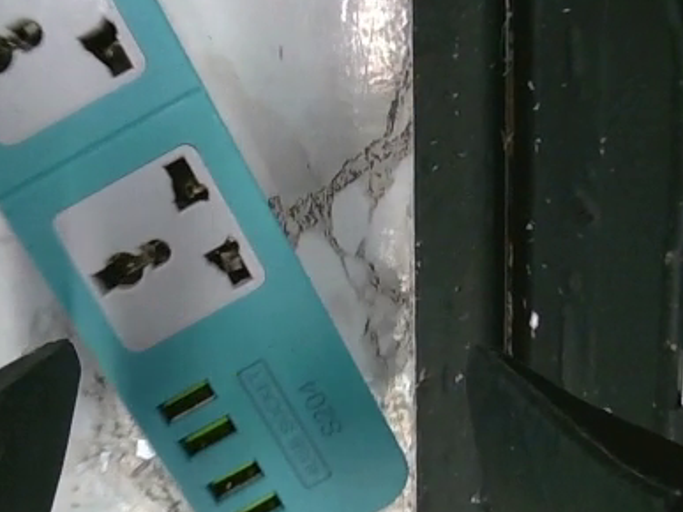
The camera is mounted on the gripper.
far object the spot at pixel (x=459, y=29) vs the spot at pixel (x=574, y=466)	the spot at pixel (x=459, y=29)
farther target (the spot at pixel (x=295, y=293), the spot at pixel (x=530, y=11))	the spot at pixel (x=530, y=11)
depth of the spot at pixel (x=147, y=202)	5.6 in
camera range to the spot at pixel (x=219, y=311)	5.8 in
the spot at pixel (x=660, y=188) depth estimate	7.7 in
